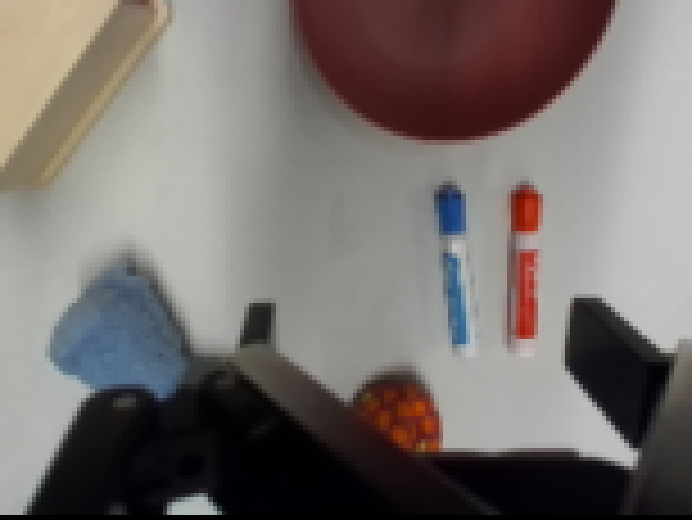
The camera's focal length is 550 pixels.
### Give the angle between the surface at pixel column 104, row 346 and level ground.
23 deg

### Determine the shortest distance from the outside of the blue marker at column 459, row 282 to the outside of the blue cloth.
0.18 m

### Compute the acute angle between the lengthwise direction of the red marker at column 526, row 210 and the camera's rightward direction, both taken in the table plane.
86 deg

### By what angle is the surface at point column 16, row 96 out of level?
1 deg

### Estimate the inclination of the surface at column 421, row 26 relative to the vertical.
89 deg

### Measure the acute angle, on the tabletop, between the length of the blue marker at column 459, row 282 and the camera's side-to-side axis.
80 deg

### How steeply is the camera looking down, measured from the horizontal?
72 deg

